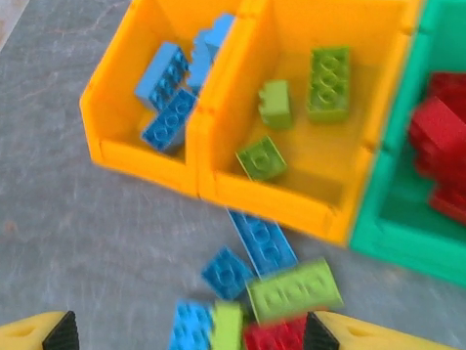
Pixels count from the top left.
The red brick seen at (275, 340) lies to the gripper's right.
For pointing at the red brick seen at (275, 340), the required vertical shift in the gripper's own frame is down.
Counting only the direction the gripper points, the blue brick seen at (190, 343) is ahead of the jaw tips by 142 mm.
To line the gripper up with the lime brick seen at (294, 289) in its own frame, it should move 80 mm right and 126 mm down.
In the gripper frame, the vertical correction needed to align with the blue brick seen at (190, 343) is 165 mm down.
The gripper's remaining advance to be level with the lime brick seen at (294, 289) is 157 mm.
